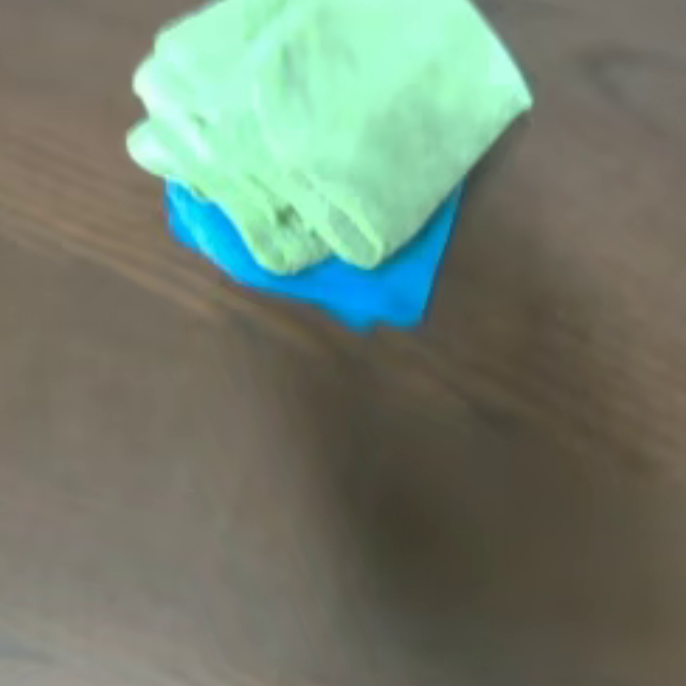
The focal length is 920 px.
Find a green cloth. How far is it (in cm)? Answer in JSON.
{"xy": [330, 91], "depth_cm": 41.2}
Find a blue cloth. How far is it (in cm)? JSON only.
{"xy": [380, 296], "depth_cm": 46.6}
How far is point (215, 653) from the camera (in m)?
0.42
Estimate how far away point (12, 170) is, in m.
0.46
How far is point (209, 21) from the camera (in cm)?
40.7
